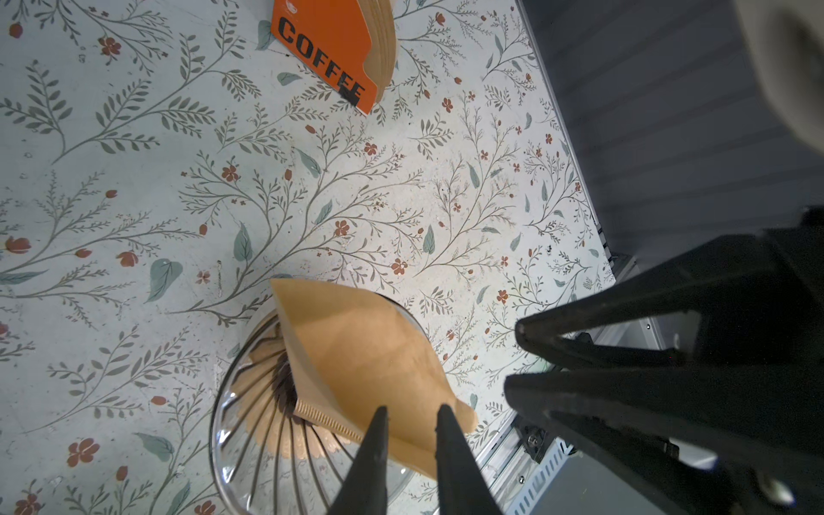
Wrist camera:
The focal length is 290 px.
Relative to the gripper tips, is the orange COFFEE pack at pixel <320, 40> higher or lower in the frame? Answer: Higher.
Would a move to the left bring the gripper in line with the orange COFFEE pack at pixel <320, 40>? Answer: Yes
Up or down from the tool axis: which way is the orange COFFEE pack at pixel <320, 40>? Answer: Up.
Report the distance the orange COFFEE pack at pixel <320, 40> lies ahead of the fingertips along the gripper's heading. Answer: About 0.252 m.
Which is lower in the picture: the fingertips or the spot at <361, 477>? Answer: The spot at <361, 477>.
